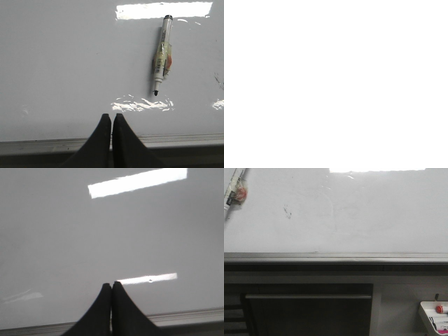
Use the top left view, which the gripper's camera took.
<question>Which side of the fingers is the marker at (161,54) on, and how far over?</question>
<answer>8.1 cm right.</answer>
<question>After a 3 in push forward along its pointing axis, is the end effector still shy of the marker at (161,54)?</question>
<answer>Yes.</answer>
